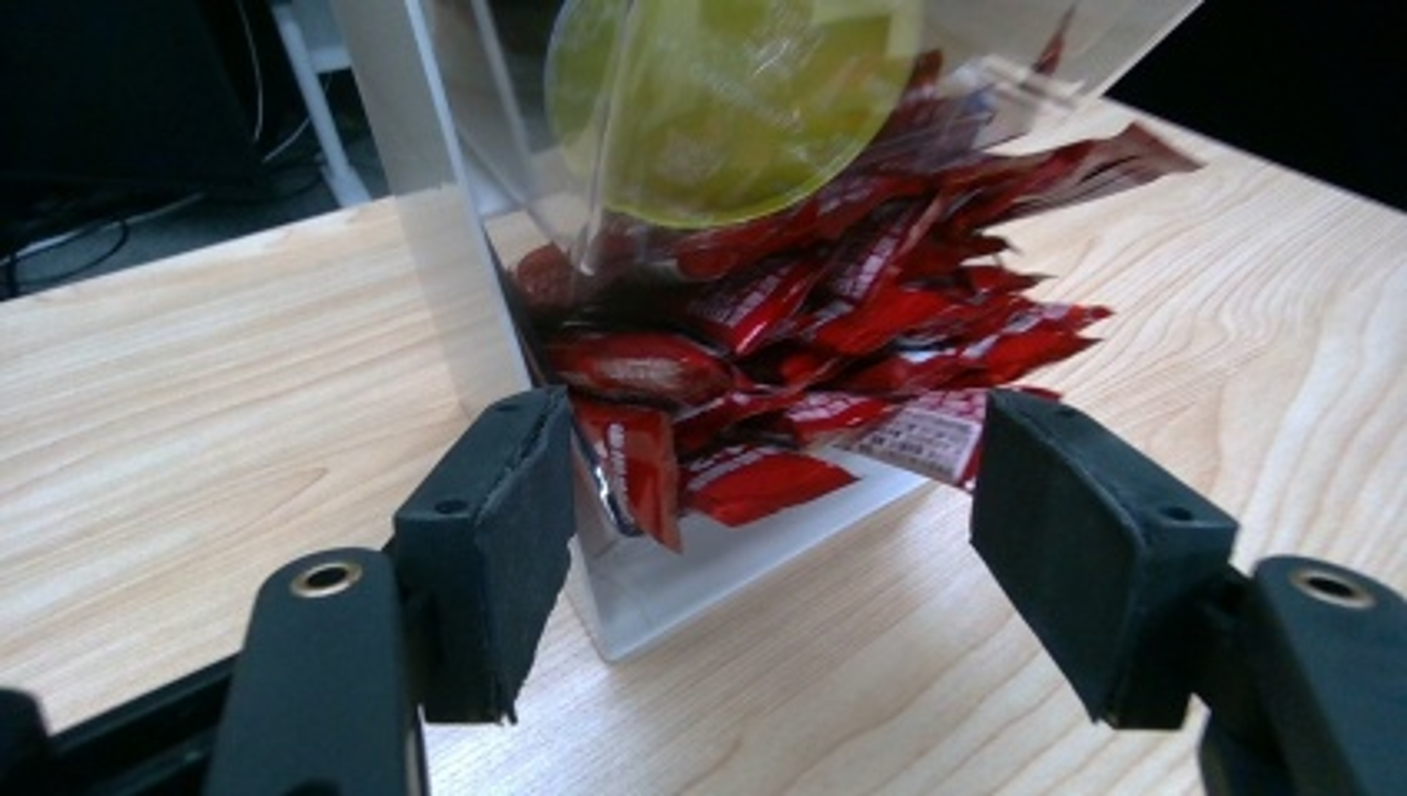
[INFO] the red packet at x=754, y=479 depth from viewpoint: 5.3 inches
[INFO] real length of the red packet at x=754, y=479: 1.0 inches
